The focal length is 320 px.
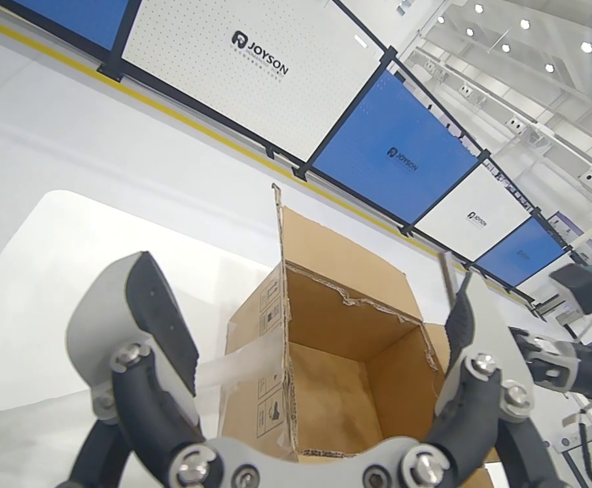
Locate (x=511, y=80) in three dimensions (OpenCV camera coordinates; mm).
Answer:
(4020, -3079, 5611)

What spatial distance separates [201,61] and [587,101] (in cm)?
659.2

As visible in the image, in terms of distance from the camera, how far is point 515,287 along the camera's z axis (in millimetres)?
4084

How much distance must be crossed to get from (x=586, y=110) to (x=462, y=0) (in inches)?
116.12

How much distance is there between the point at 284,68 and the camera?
2100 millimetres

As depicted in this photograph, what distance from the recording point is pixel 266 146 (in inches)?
97.64

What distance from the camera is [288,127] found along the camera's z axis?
7.864 feet

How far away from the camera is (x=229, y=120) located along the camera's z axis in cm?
230.2

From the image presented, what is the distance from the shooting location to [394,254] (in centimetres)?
278.4

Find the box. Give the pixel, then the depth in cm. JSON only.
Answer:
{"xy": [344, 282], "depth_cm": 47.6}

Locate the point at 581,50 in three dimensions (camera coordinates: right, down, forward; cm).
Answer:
(455.5, -312.5, 455.9)

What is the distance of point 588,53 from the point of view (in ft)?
14.77

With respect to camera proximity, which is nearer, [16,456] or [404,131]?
[16,456]

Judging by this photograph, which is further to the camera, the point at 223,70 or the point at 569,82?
the point at 569,82

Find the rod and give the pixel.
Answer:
[448,282]

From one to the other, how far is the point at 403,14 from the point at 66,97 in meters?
5.81

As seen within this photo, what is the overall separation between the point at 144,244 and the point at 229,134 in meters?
2.08

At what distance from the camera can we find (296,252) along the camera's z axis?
1.478ft
